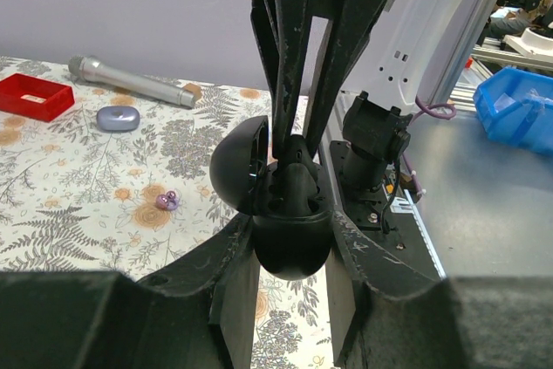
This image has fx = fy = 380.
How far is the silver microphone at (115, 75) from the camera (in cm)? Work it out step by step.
Real span ≈ 23.0 cm
Edge pixels: (69, 63), (195, 96)
Span in the image = √((195 - 69)² + (96 - 63)²) = 130 px
Depth = focal length × real span / span in the image = 380 × 23.0 / 130 = 67.2 cm
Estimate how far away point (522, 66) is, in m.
1.256
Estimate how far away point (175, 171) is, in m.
0.545
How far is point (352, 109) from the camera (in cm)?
50.6
